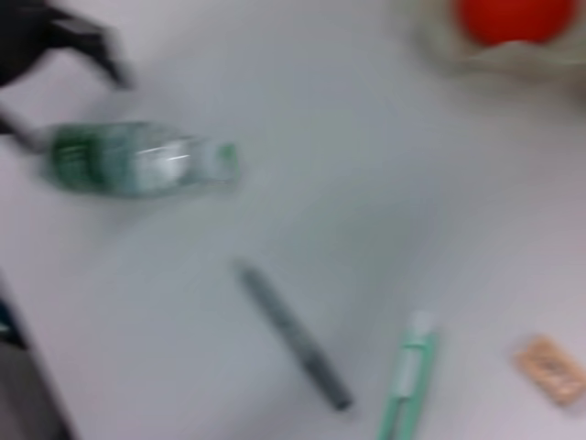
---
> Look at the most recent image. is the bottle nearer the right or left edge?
Left
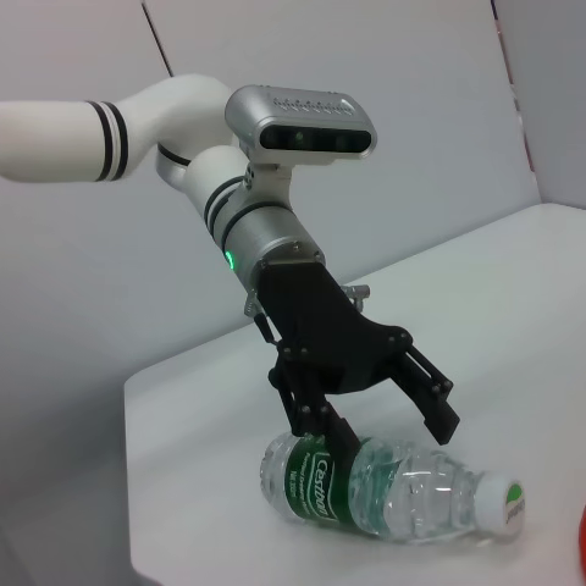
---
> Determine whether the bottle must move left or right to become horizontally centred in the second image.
Left
